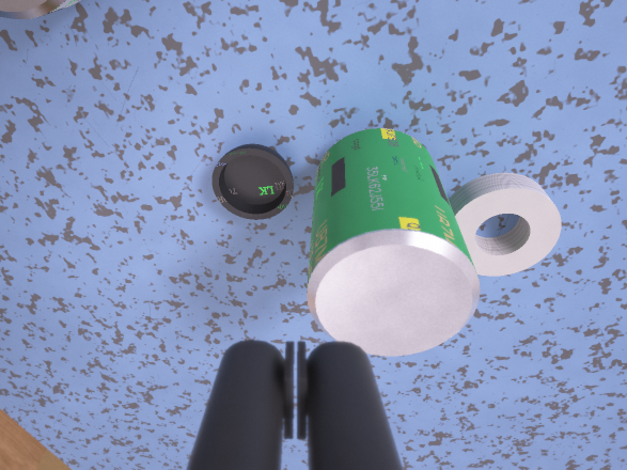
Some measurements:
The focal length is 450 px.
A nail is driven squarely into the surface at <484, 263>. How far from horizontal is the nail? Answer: 90 degrees
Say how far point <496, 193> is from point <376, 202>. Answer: 11 cm
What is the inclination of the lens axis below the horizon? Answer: 54 degrees
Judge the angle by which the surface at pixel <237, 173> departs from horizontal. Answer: 0 degrees
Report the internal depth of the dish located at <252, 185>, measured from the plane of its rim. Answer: 1 cm
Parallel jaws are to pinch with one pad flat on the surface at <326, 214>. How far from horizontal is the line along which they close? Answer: 0 degrees
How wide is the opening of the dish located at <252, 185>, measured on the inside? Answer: 4 cm
